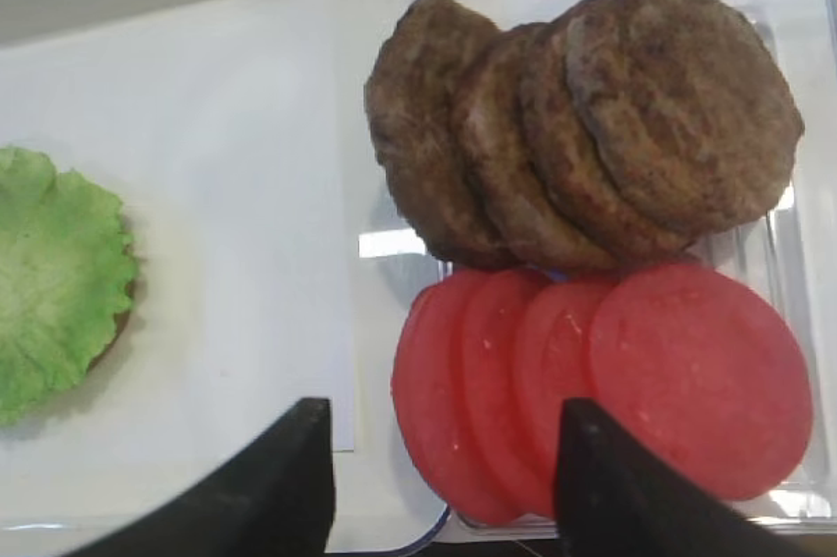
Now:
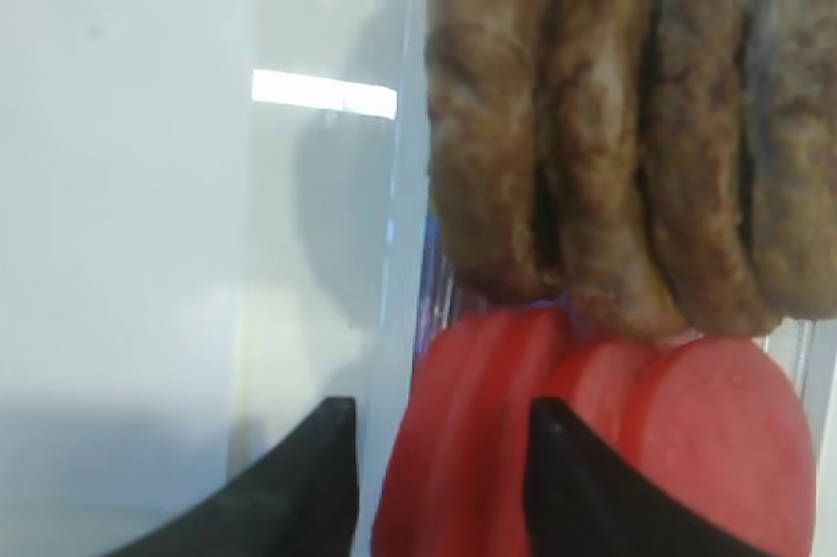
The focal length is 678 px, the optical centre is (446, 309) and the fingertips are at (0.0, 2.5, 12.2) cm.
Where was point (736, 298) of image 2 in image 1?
[621, 224]
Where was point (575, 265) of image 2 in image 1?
[504, 229]
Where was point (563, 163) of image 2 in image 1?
[471, 170]
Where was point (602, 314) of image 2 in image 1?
[535, 256]
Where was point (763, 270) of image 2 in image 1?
[633, 201]
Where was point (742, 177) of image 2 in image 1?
[593, 148]
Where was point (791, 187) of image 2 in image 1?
[614, 143]
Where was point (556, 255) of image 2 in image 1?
[494, 227]
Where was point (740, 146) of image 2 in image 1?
[582, 131]
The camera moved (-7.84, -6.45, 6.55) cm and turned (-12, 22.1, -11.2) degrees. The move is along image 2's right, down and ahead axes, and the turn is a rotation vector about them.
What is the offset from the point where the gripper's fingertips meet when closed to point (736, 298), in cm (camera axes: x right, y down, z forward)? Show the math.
In image 1: (621, 224)
Lens distortion: small
Corrected for the turn = (621, 224) rotated by (12, -22.1, 11.2) degrees = (385, 89)
Disparity in x = 385 - 736 = -351 px
Pixels from centre = 385 - 446 = -61 px
Depth = (focal length × move right - pixels from centre × move ahead) / disparity = (678 × (-7.84) - (-61) × 6.55) / (-351) = (-5315.52 - (-399.55)) / (-351) = -4915.97 / (-351) = 14.0 cm
Right of the camera = (x - centre x) × depth / focal length = (736 - 446) × 14.0 / 678 = 6.0 cm
Down from the camera = (y - centre y) × depth / focal length = (298 - 309) × 14.0 / 678 = -0.2 cm
Offset = (right, down, depth) - fingertips = (6.0, -0.2, 14.0) - (0.0, 2.5, 12.2) = (6.0, -2.7, 1.8) cm
Between the fingers? no
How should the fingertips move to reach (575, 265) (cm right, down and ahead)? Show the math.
In image 1: (504, 229)
Lens distortion: small
Corrected for the turn = (504, 229) rotated by (12, -22.1, 11.2) degrees = (264, 59)
Disparity in x = 264 - 575 = -311 px
Pixels from centre = 264 - 446 = -182 px
Depth = (focal length × move right - pixels from centre × move ahead) / disparity = (678 × (-7.84) - (-182) × 6.55) / (-311) = (-5315.52 - (-1192.1)) / (-311) = -4123.42 / (-311) = 13.3 cm
Right of the camera = (x - centre x) × depth / focal length = (575 - 446) × 13.3 / 678 = 2.5 cm
Down from the camera = (y - centre y) × depth / focal length = (265 - 309) × 13.3 / 678 = -0.9 cm
Offset = (right, down, depth) - fingertips = (2.5, -0.9, 13.3) - (0.0, 2.5, 12.2) = (2.5, -3.4, 1.1) cm
Between the fingers? no
